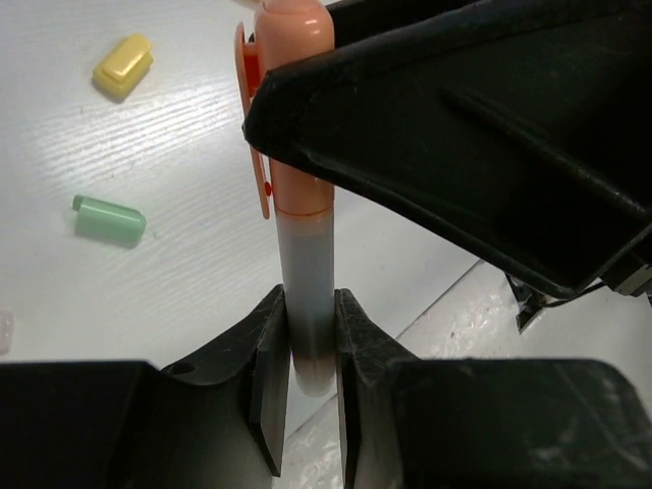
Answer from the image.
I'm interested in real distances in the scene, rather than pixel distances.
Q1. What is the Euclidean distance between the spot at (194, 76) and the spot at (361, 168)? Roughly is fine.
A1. about 29 centimetres

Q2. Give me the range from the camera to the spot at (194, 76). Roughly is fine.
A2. about 31 centimetres

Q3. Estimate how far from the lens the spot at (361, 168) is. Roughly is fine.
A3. about 8 centimetres

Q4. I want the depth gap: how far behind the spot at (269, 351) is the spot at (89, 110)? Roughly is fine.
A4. about 18 centimetres

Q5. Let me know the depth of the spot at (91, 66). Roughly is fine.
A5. about 27 centimetres

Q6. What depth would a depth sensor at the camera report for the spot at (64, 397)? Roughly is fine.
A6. about 3 centimetres

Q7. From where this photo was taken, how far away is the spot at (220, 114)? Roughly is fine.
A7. about 32 centimetres

